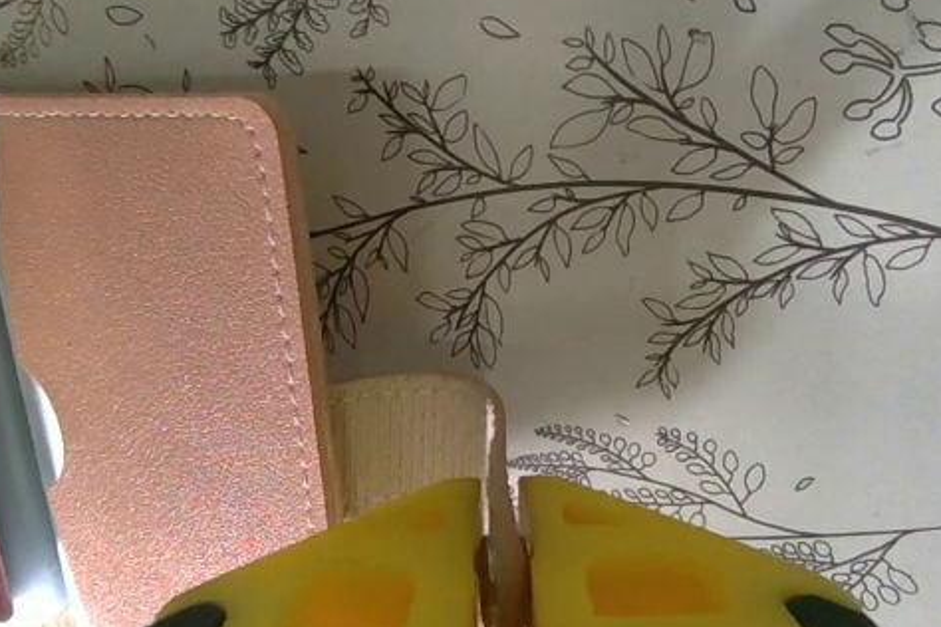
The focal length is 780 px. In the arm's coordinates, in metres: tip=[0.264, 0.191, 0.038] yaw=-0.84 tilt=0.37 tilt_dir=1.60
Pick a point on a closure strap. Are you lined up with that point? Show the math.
Closure strap: at (417, 441)
Spot straight below the gripper: (550, 417)
Offset right in the image ≈ -0.021 m
Offset up in the image ≈ -0.005 m
Image right, in the arm's axes = (cos(yaw), sin(yaw)) = (cos(-0.84), sin(-0.84)) = (0.667, -0.745)
Image up, in the arm's axes = (-sin(yaw), cos(yaw)) = (0.745, 0.667)
Move = offset right × image right + offset up × image up = -0.021 × (0.667, -0.745) + (-0.005) × (0.745, 0.667) = (-0.018, 0.012) m
Goal = tip + move = (0.264, 0.191) + (-0.018, 0.012) = (0.246, 0.203) m
Distance to move = √((-0.018)² + 0.012²) = 0.022 m
Lined up (within 0.02 m)? 0.022 ≥ 0.02, so no
